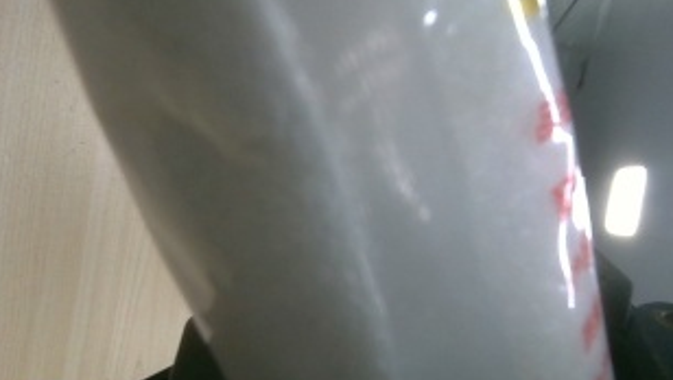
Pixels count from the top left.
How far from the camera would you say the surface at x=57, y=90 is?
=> ~8.4 inches
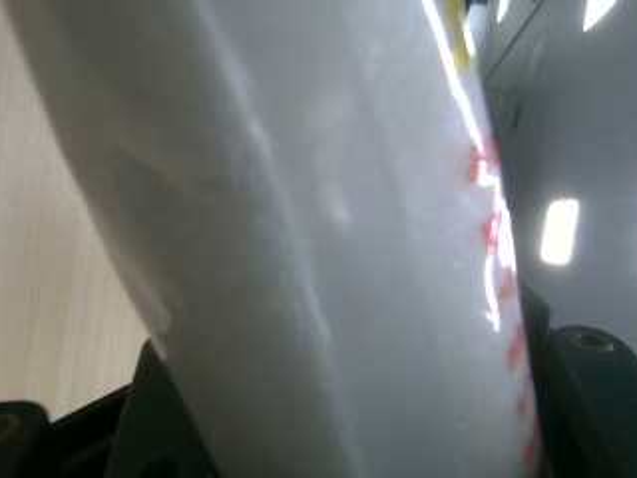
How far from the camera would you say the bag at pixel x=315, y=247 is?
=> ~2.1 inches
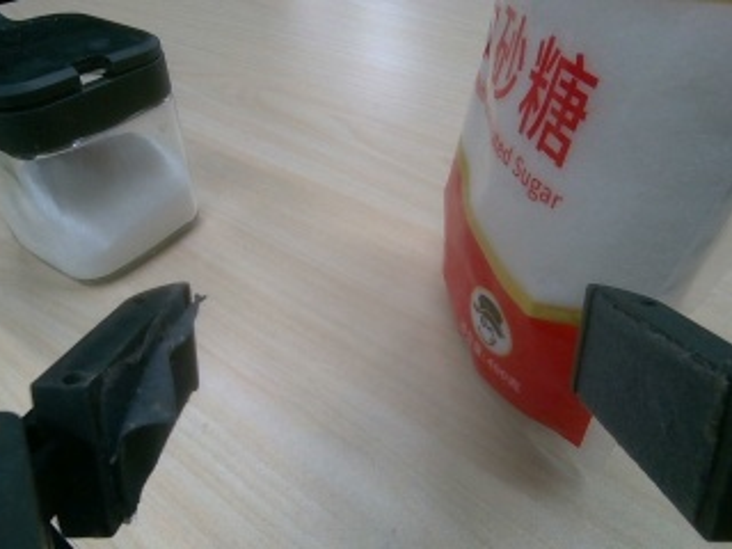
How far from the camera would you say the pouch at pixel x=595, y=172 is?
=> ~4.2 inches
